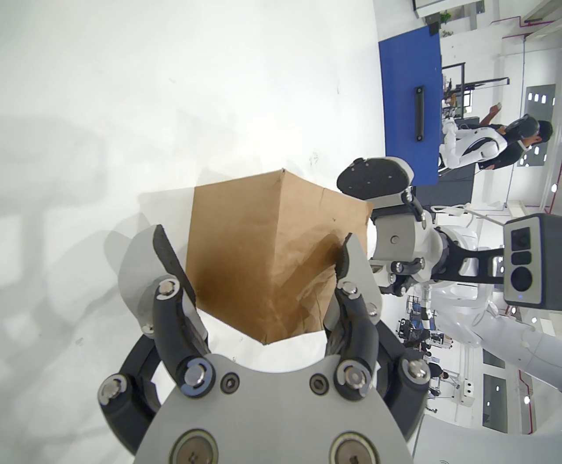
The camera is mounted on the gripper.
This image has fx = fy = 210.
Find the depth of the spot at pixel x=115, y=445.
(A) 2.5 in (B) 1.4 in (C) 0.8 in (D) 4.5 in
D

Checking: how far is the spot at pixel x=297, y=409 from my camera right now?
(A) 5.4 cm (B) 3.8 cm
A

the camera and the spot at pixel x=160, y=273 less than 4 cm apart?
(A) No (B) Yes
A

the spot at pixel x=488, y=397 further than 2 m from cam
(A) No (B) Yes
B

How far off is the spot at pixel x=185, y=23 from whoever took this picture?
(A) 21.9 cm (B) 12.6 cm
B

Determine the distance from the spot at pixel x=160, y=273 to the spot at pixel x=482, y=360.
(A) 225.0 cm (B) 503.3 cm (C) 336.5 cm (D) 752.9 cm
D

